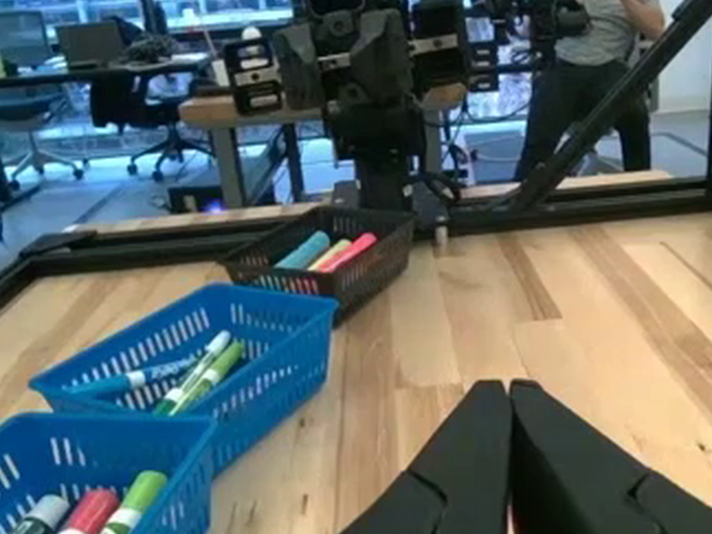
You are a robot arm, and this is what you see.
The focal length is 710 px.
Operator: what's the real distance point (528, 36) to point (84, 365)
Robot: Approximately 1954 millimeters.
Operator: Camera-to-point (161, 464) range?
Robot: Roughly 357 millimeters.
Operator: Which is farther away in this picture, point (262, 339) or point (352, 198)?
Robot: My answer is point (352, 198).
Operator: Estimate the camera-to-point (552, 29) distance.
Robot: It's 2023 millimeters away.
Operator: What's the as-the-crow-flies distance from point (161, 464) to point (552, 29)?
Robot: Around 1956 millimeters, point to point.
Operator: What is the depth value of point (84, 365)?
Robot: 441 millimeters, roughly.
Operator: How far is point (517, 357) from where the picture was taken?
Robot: The camera is 483 millimeters from point (517, 357).
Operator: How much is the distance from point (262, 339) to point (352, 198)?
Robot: The distance is about 336 millimeters.
